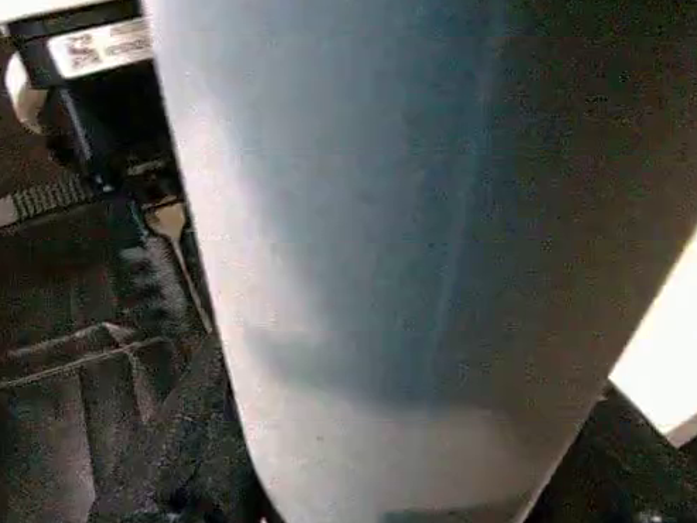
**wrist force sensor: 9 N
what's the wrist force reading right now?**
9 N

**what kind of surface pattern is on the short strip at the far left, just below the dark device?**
ridged, with close parallel ribs

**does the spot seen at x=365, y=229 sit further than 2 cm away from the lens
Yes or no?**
Yes.

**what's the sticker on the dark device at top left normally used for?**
identifying the part

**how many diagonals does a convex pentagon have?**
A convex pentagon has five diagonals.

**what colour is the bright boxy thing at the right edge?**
white

